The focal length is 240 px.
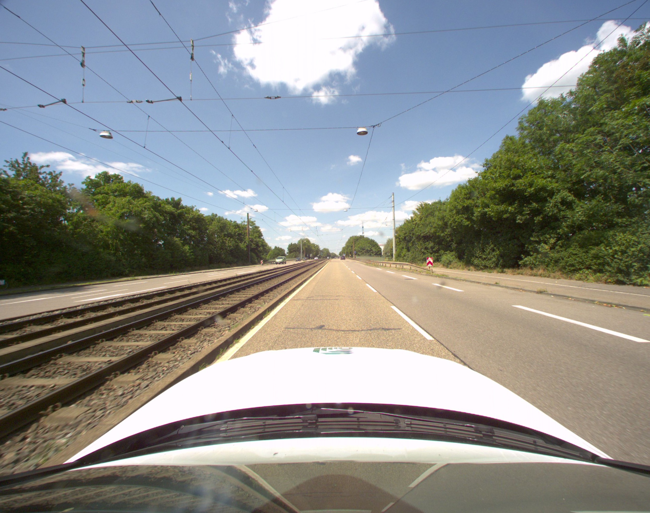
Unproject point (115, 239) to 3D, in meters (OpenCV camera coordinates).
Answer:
(-24.30, -1.74, 27.56)

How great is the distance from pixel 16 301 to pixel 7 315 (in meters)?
5.07

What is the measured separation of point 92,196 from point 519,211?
45601 millimetres

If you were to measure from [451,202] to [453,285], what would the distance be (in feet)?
41.5

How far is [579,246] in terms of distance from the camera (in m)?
12.0

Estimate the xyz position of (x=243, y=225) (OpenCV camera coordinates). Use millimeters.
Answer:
(-23162, -7970, 65489)

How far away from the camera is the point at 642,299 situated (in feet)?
23.7

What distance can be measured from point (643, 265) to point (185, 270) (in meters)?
41.2

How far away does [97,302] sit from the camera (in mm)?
8609

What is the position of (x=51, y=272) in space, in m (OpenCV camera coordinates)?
(-23.41, 1.49, 20.46)

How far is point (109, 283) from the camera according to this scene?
19.3 meters

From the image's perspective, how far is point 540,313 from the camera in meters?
6.09

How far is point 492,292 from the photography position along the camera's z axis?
9.84 metres

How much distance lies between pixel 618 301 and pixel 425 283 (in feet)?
22.6

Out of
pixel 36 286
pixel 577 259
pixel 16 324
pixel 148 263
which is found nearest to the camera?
pixel 16 324

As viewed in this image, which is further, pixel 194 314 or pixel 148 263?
pixel 148 263

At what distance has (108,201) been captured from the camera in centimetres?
3016

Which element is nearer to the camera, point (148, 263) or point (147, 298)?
point (147, 298)

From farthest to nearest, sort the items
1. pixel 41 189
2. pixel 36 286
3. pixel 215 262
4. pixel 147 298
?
pixel 215 262, pixel 41 189, pixel 36 286, pixel 147 298

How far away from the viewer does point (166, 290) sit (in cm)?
1179

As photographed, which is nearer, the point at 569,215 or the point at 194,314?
the point at 194,314

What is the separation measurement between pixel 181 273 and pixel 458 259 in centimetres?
3064

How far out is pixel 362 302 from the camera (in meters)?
7.72
